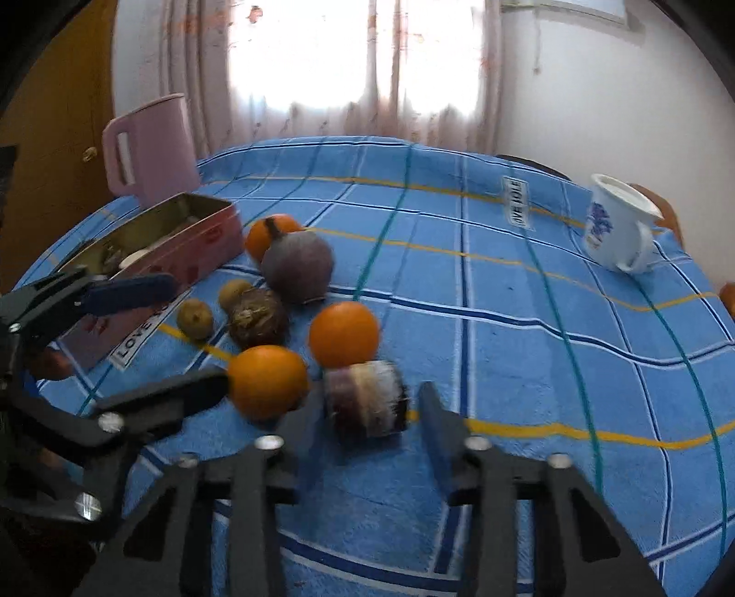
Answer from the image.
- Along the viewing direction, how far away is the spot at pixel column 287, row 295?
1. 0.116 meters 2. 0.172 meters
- 2.
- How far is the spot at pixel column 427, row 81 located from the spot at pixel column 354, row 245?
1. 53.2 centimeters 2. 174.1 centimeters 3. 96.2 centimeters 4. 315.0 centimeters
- 2.
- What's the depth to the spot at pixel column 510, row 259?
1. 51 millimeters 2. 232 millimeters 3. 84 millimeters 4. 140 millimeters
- 2.
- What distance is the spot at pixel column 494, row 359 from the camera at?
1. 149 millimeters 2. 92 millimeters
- 1.
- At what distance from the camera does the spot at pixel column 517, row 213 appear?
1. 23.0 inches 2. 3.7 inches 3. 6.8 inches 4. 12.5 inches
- 4.
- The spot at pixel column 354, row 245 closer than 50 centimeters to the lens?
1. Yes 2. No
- 1.
